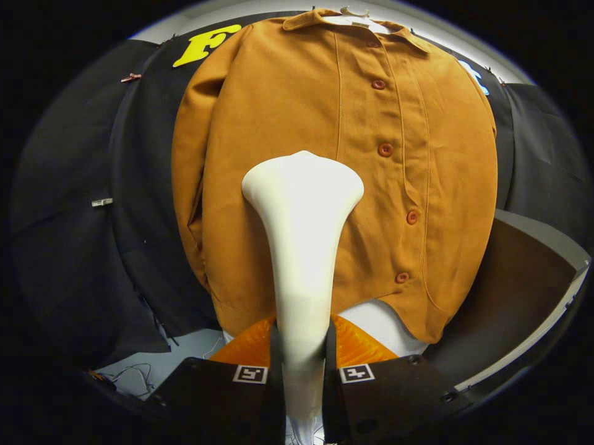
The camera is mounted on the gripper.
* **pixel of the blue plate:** Not found.
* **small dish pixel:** Can't see any small dish.
